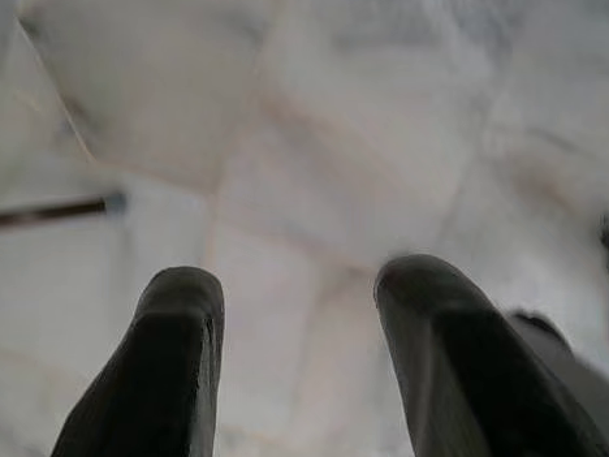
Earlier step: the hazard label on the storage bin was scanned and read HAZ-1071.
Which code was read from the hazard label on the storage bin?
The code read from the hazard label was HAZ-1071.
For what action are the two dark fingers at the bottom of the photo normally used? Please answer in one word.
Grasping
Now determine: the spot at pixel (24, 285) or the spot at pixel (450, 134), which is farther from the camera?
the spot at pixel (24, 285)
I'd like the distance from the camera to the marble floor located at (366, 86).
63.6 cm
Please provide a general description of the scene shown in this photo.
The photo looks down on a pale, marbled surface with faint grey and brownish veining, which appears blurry. Two dark gripper fingers extend into view from the bottom edge. A thin, dark brown rod-like object with a greyish tip enters from the left, and a small dark item is partly visible at the right edge.
Compute the depth of the spot at pixel (392, 452) in camera coordinates.
66.3 cm
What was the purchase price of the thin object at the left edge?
The photo cannot show that.
